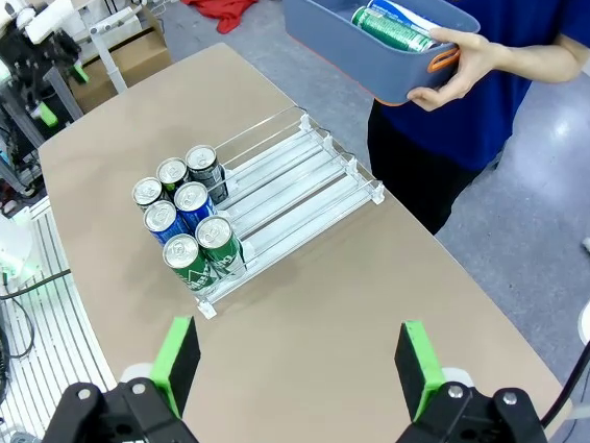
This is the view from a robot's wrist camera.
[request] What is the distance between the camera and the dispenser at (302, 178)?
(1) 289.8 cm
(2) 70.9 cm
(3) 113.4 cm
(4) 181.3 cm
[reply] 2
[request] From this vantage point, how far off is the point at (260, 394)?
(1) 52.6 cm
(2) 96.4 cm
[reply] 1
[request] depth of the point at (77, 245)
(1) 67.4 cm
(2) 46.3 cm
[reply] 1
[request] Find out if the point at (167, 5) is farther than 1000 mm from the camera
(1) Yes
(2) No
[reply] 1
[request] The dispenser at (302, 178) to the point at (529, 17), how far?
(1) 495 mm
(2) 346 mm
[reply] 1
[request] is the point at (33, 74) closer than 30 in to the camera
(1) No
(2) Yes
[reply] 2
